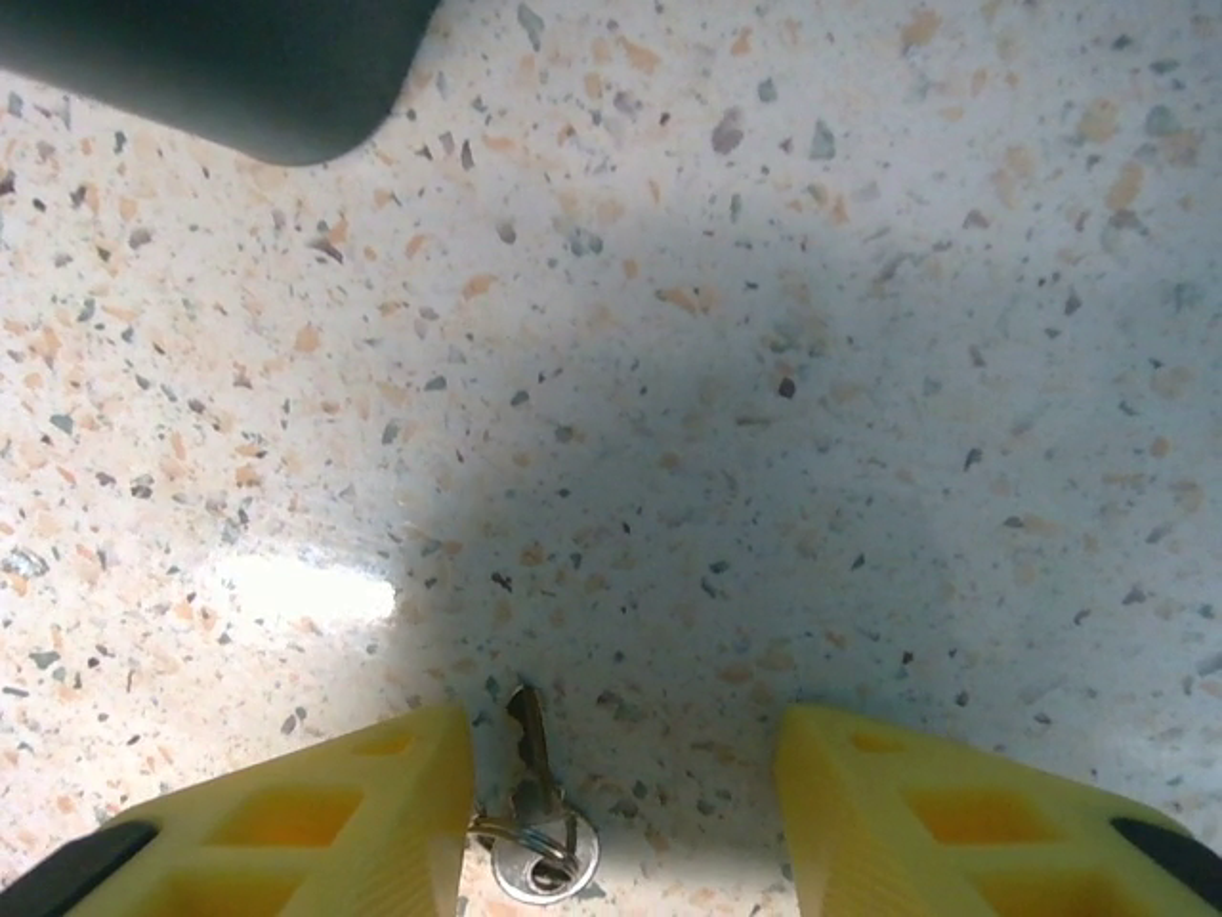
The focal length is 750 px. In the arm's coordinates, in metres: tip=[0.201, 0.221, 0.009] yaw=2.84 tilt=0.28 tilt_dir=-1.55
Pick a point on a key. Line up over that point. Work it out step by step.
Key: pixel (531, 812)
Going straight down, the gripper lands at: (625, 738)
Offset right in the picture ~ -0.012 m
Offset up in the picture ~ -0.011 m
Picture right, in the arm's axes = (cos(yaw), sin(yaw)) = (cos(2.84), sin(2.84)) = (-0.955, 0.297)
Picture up, in the arm's axes = (-sin(yaw), cos(yaw)) = (-0.297, -0.955)
Move = offset right * picture right + offset up * picture up = -0.012 * (-0.955, 0.297) + (-0.011) * (-0.297, -0.955) = (0.015, 0.007) m
New position = tip + move = (0.201, 0.221) + (0.015, 0.007) = (0.216, 0.228) m
Length of the move = sqrt(0.015**2 + 0.007**2) = 0.017 m
Lined up already (within 0.02 m)? 0.017 < 0.02, so yes
